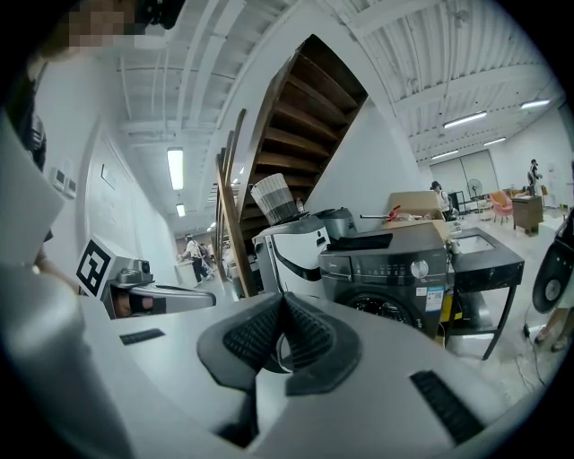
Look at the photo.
Q1. Can you see the machine? (Y/N)
A1. Y.

Q2. Find the distance between the surface at [379, 163] and the camera.
A2. 5.0 feet.

